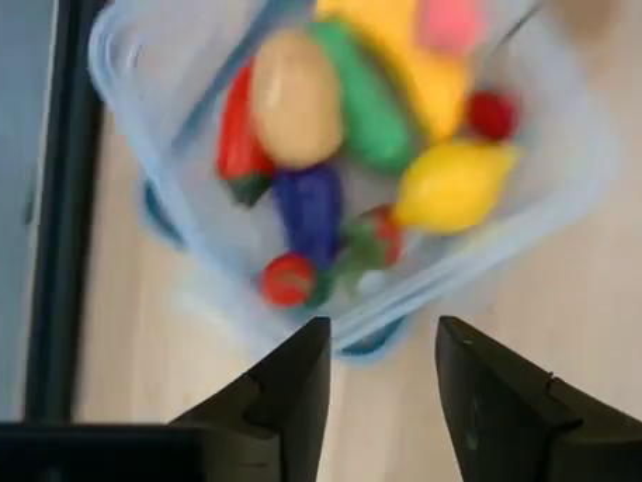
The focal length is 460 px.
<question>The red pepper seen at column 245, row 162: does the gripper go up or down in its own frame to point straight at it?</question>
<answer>Up</answer>
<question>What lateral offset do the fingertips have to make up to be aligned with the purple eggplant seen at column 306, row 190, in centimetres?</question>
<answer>Left by 2.8 cm</answer>
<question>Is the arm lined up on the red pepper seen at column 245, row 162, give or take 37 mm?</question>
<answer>No</answer>
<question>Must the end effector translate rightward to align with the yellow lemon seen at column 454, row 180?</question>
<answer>Yes</answer>
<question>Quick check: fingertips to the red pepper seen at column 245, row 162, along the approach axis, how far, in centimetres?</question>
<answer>Approximately 12.1 cm</answer>
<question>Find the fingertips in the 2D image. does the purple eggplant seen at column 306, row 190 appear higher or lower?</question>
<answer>Higher</answer>
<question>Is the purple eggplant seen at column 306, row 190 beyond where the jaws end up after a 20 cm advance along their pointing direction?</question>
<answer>No</answer>
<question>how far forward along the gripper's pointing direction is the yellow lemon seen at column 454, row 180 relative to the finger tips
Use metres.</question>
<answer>Approximately 0.101 m</answer>
